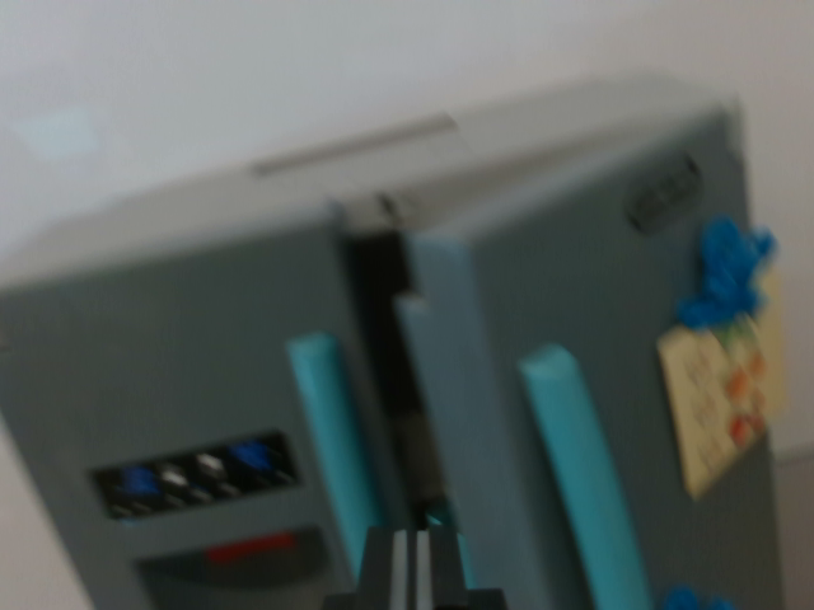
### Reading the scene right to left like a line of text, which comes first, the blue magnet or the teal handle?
the blue magnet

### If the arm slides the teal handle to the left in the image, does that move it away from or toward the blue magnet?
away from

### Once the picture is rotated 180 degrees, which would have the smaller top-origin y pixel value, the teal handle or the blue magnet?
the teal handle

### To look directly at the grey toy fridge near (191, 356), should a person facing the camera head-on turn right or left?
right

